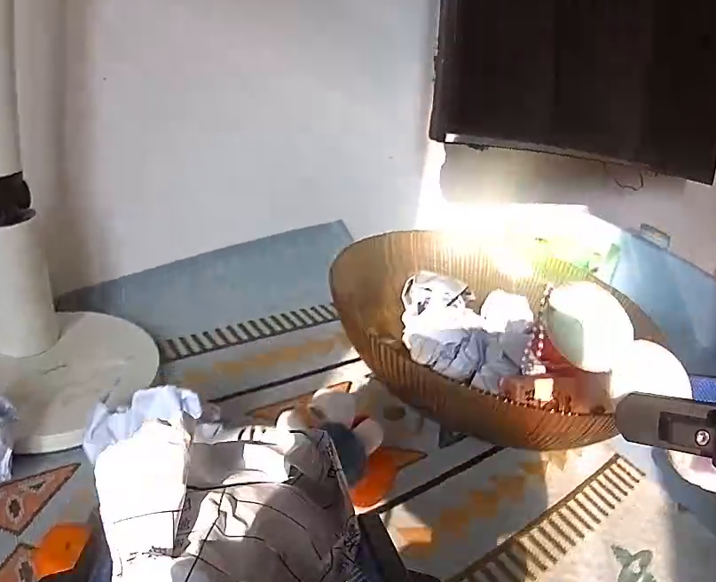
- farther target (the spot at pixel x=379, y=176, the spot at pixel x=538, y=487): the spot at pixel x=379, y=176
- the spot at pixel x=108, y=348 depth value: 14.2 inches
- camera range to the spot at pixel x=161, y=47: 15.7 inches
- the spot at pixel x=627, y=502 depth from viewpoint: 12.7 inches
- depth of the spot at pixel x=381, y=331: 18.0 inches
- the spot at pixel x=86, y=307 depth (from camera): 16.7 inches
